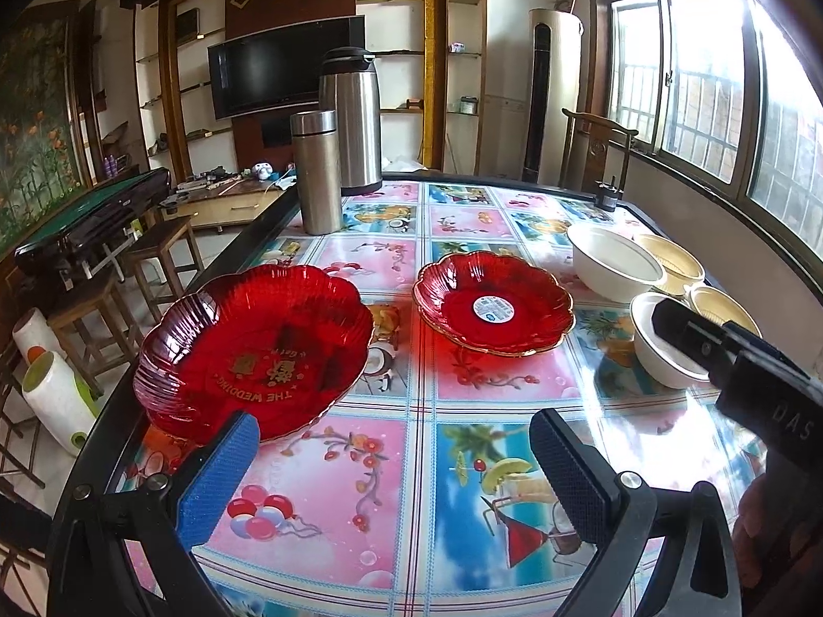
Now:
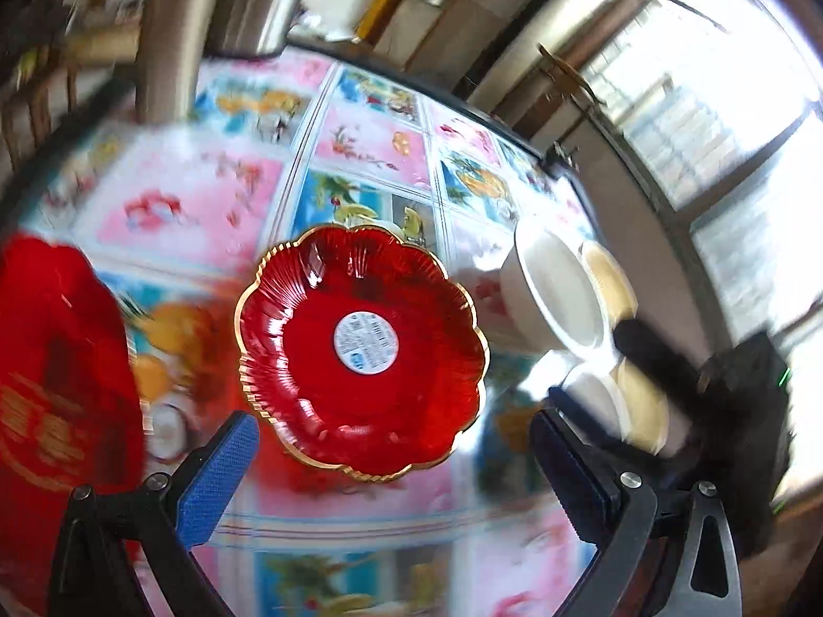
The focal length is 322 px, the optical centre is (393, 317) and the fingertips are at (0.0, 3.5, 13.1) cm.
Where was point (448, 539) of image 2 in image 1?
[584, 417]
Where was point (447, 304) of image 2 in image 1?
[535, 277]
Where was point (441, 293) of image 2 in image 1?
[531, 273]
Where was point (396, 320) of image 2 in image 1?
[508, 296]
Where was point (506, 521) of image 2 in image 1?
[628, 411]
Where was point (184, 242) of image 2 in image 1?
[368, 280]
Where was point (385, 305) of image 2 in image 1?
[499, 290]
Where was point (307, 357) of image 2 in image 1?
[459, 317]
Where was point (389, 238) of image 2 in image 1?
[492, 255]
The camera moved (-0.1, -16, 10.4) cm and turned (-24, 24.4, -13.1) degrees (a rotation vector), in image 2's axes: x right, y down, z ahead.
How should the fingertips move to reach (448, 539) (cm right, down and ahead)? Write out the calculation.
Match in image 1: (584, 417)
Lens distortion: too large to triangulate
Depth by eye ≈ 18.7 cm
Right of the camera ≈ 3.9 cm
Down from the camera ≈ 15.9 cm
Offset = (right, down, depth) - fingertips = (3.9, 15.9, 18.7) - (0.0, 3.5, 13.1) = (3.9, 12.4, 5.6) cm
Is that point where the fingertips would close? no
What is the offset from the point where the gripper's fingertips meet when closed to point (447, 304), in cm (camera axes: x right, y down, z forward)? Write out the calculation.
Match in image 1: (535, 277)
Lens distortion: small
Without the rotation = (535, 277) rotated by (24, -24.4, 13.1) degrees = (418, 155)
Parallax in y = 155 - 304 = -149 px
Pixels from centre = 155 - 317 = -162 px
Depth = (focal length × move down - pixels from centre × move ahead) / parallax = (322 × (-16) - (-162) × 10.4) / (-149) = (-5152 - (-1684.8)) / (-149) = -3467.2 / (-149) = 23.3 cm
Right of the camera = (x - centre x) × depth / focal length = (447 - 393) × 23.3 / 322 = 3.9 cm
Down from the camera = (y - centre y) × depth / focal length = (304 - 317) × 23.3 / 322 = -0.9 cm
Offset = (right, down, depth) - fingertips = (3.9, -0.9, 23.3) - (0.0, 3.5, 13.1) = (3.9, -4.4, 10.2) cm
Is that point where the fingertips would close? no
